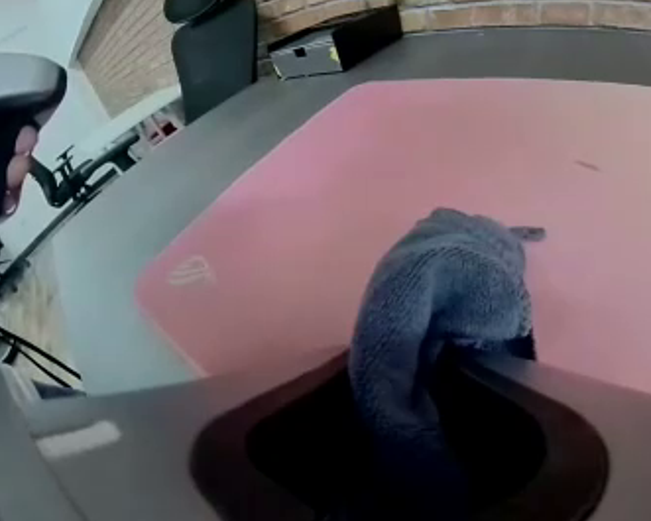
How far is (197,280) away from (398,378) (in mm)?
195

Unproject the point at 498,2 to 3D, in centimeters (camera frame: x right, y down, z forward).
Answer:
(32.3, -51.2, 38.4)

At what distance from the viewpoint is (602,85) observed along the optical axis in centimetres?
19.4

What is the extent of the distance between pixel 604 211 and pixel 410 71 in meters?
0.372

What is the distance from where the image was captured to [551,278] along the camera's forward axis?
0.127m

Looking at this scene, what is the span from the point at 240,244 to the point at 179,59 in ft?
3.786

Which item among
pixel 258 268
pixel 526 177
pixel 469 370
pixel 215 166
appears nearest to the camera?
pixel 469 370

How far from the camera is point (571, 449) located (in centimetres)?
4.2

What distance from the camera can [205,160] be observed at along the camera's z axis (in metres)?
0.414

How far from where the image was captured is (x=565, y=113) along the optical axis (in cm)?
19.4

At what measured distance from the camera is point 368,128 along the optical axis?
0.296 meters

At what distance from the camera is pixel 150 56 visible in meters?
1.479

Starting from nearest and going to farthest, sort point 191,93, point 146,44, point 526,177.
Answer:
point 526,177 → point 191,93 → point 146,44

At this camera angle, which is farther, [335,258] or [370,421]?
[335,258]

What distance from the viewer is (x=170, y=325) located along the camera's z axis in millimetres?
222

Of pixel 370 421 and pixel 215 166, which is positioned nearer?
pixel 370 421

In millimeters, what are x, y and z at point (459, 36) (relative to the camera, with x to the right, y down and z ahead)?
(253, -453, 451)

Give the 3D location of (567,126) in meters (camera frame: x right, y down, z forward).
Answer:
(0.204, -0.110, 0.182)

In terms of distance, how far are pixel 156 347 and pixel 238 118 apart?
0.418 metres

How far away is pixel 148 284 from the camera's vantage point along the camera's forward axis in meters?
0.266

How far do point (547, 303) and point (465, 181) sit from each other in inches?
4.29

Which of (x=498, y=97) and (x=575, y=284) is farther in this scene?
(x=498, y=97)

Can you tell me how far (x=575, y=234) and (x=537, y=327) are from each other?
0.064 metres
